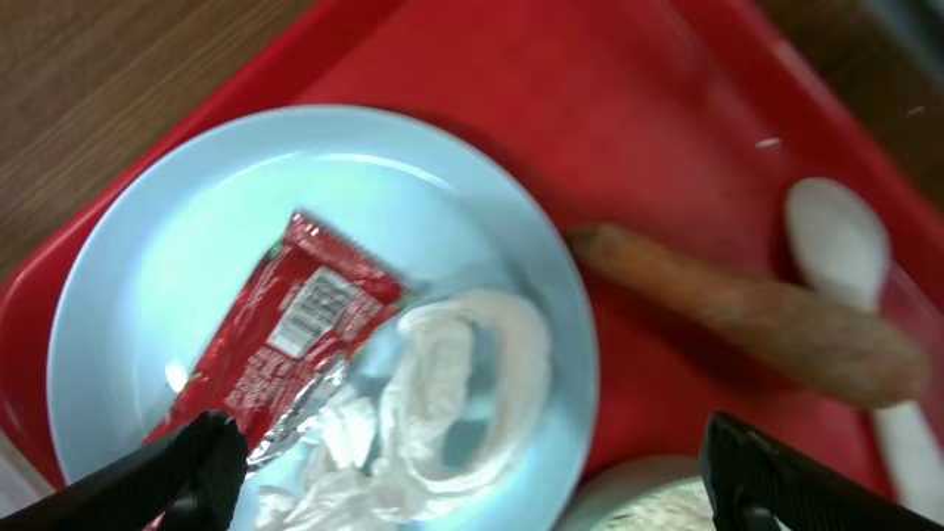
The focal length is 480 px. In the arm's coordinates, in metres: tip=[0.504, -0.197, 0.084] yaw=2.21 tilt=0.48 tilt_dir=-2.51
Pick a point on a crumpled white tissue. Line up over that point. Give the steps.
Crumpled white tissue: pixel (441, 385)
Going straight down, the gripper lands at: (469, 362)
Error right in the picture ≈ -0.010 m
Error up in the picture ≈ -0.009 m
Picture right, in the arm's axes = (cos(yaw), sin(yaw)) = (cos(2.21), sin(2.21)) = (-0.597, 0.803)
Picture up, in the arm's axes = (-sin(yaw), cos(yaw)) = (-0.803, -0.597)
Move = error right × picture right + error up × picture up = -0.010 × (-0.597, 0.803) + (-0.009) × (-0.803, -0.597) = (0.013, -0.003) m
Goal = tip + move = (0.504, -0.197) + (0.013, -0.003) = (0.517, -0.200) m
Distance to move = √(0.013² + (-0.003)²) = 0.013 m
Lined up already (within 0.02 m)? 0.013 < 0.02, so yes
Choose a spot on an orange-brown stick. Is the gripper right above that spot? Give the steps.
Orange-brown stick: pixel (752, 309)
Going straight down, the gripper lands at: (469, 362)
Error right in the picture ≈ 0.095 m
Error up in the picture ≈ 0.022 m
Picture right, in the arm's axes = (cos(yaw), sin(yaw)) = (cos(2.21), sin(2.21)) = (-0.597, 0.803)
Picture up, in the arm's axes = (-sin(yaw), cos(yaw)) = (-0.803, -0.597)
Move = error right × picture right + error up × picture up = 0.095 × (-0.597, 0.803) + 0.022 × (-0.803, -0.597) = (-0.074, 0.063) m
Goal = tip + move = (0.504, -0.197) + (-0.074, 0.063) = (0.430, -0.134) m
Distance to move = √((-0.074)² + 0.063²) = 0.097 m
Lined up (within 0.02 m)? 0.097 ≥ 0.02, so no
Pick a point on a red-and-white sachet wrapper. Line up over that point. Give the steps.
Red-and-white sachet wrapper: pixel (295, 332)
Going straight down, the gripper lands at: (469, 362)
Error right in the picture ≈ -0.062 m
Error up in the picture ≈ 0.012 m
Picture right, in the arm's axes = (cos(yaw), sin(yaw)) = (cos(2.21), sin(2.21)) = (-0.597, 0.803)
Picture up, in the arm's axes = (-sin(yaw), cos(yaw)) = (-0.803, -0.597)
Move = error right × picture right + error up × picture up = -0.062 × (-0.597, 0.803) + 0.012 × (-0.803, -0.597) = (0.027, -0.057) m
Goal = tip + move = (0.504, -0.197) + (0.027, -0.057) = (0.531, -0.254) m
Distance to move = √(0.027² + (-0.057)²) = 0.063 m
Lined up already (within 0.02 m)? 0.063 ≥ 0.02, so no
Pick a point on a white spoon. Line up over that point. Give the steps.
White spoon: pixel (847, 235)
Going straight down, the gripper lands at: (469, 362)
Error right in the picture ≈ 0.144 m
Error up in the picture ≈ 0.049 m
Picture right, in the arm's axes = (cos(yaw), sin(yaw)) = (cos(2.21), sin(2.21)) = (-0.597, 0.803)
Picture up, in the arm's axes = (-sin(yaw), cos(yaw)) = (-0.803, -0.597)
Move = error right × picture right + error up × picture up = 0.144 × (-0.597, 0.803) + 0.049 × (-0.803, -0.597) = (-0.125, 0.086) m
Goal = tip + move = (0.504, -0.197) + (-0.125, 0.086) = (0.379, -0.111) m
Distance to move = √((-0.125)² + 0.086²) = 0.152 m
Lined up already (within 0.02 m)? 0.152 ≥ 0.02, so no
